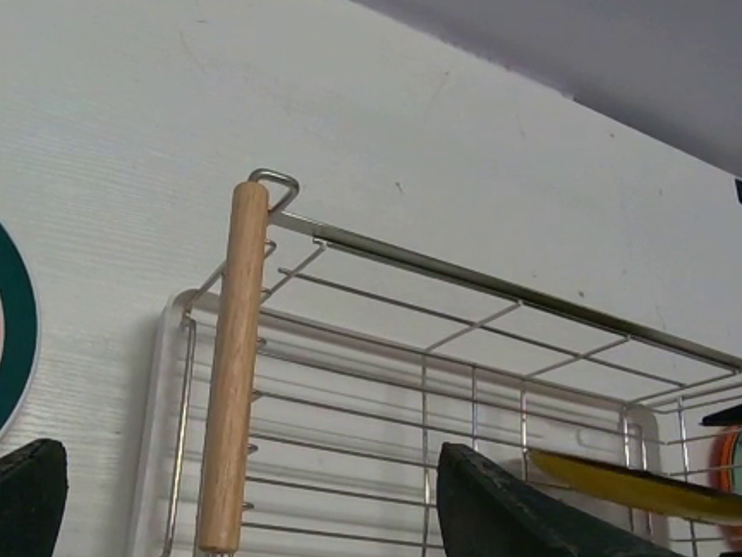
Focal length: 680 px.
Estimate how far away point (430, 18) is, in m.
0.61
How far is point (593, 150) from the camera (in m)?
0.67
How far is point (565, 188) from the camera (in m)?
0.64
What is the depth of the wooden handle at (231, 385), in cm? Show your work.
Actual span ~ 14.4 cm
Opposite edges: (216, 552), (250, 178)
Apparent span = sqrt((250 - 216)**2 + (552 - 178)**2) = 376 px
Distance from the camera = focal length * actual span / apparent span = 680 * 14.4 / 376 = 26.0 cm
